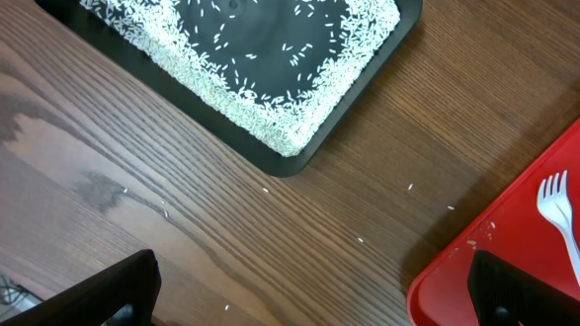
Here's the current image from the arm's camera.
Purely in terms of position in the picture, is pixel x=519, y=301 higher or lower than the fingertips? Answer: In the picture, pixel x=519, y=301 appears lower than the fingertips.
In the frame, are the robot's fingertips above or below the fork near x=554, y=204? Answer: The robot's fingertips appear below the fork near x=554, y=204 in the frame.
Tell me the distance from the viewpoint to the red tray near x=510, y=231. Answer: It's roughly 30.2 centimetres from the lens.
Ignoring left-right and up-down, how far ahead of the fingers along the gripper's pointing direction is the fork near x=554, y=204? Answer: It's 16.9 centimetres.
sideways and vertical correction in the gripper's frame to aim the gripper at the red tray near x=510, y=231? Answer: It's 18.4 centimetres to the right and 12.8 centimetres down.
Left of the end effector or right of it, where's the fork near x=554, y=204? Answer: Right, no doubt.
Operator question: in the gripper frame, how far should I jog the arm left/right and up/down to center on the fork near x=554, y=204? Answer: In the gripper's frame, pointing the fingers straight at the fork near x=554, y=204 calls for a shift of 21.8 centimetres to the right and 9.8 centimetres down.
